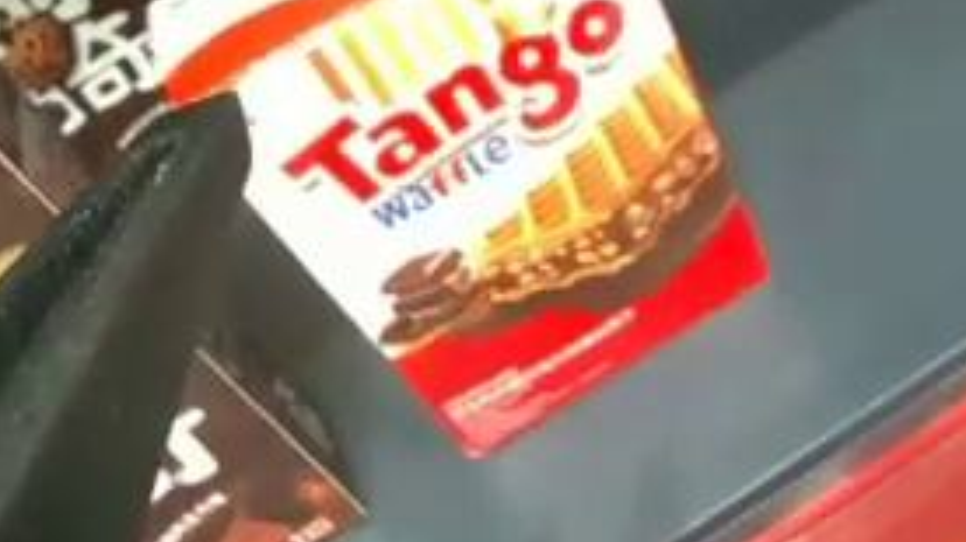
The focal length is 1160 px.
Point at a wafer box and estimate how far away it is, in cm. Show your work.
Position in the image: (498, 194)
Endpoints: (287, 247), (664, 11)
Span in the image = √((664 − 287)² + (247 − 11)²) = 445 px
Actual span ≈ 9.6 cm
Depth = focal length × actual span / span in the image = 1160 × 9.6 / 445 = 25.0 cm
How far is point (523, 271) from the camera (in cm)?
27.9
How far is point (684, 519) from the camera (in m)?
0.28
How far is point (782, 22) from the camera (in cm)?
39.3
